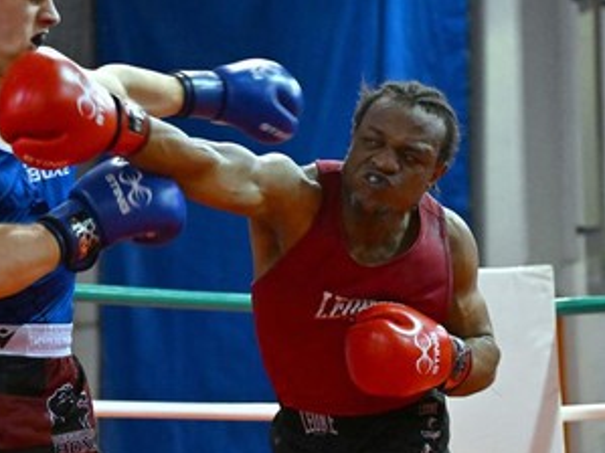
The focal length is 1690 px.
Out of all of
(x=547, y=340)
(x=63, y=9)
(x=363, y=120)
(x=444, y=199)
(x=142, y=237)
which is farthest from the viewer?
(x=63, y=9)

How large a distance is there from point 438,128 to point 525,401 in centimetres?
92

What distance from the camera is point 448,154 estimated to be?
3.08 m

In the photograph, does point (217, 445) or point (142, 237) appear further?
point (217, 445)

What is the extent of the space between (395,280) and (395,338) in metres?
0.27

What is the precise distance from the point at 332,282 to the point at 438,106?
37cm

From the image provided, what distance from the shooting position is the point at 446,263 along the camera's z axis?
315 centimetres

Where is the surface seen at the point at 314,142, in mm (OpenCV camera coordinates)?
(67, -468, 9470)

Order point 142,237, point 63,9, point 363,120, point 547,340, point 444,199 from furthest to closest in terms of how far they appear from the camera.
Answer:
1. point 63,9
2. point 444,199
3. point 547,340
4. point 363,120
5. point 142,237

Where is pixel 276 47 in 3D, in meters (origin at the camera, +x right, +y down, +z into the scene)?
(-0.15, -1.04, 9.87)

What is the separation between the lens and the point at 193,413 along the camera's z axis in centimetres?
352

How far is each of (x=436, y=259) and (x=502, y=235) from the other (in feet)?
19.6

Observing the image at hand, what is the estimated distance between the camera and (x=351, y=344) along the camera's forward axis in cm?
288

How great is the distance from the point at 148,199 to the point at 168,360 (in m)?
7.64

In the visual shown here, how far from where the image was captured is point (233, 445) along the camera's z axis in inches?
381

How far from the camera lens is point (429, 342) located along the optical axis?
9.42 feet

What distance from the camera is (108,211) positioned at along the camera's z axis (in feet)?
8.06

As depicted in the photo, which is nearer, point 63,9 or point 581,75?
point 581,75

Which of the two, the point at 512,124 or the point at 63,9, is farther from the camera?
the point at 63,9

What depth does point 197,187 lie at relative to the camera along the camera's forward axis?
9.19ft

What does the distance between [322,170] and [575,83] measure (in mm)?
6124

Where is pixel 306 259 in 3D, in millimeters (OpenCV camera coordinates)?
(7, 60, 3044)

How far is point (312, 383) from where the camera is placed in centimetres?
307
